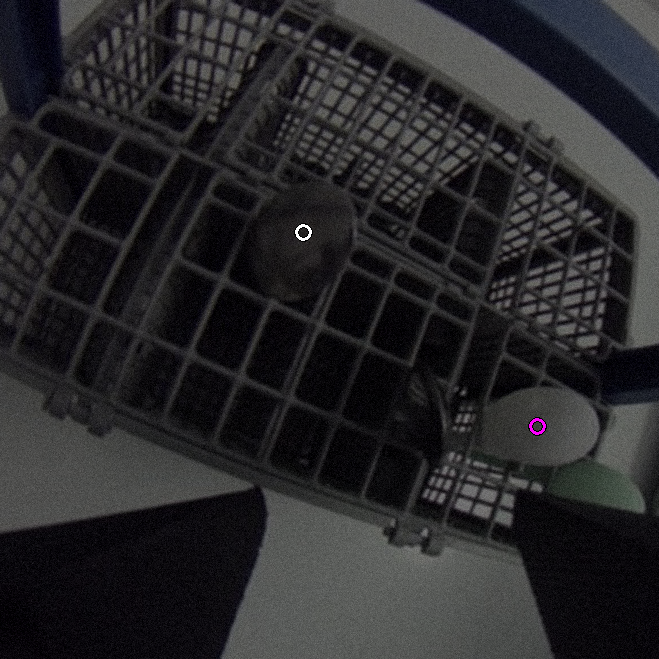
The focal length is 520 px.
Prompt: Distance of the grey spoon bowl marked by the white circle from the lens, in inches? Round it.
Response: 5

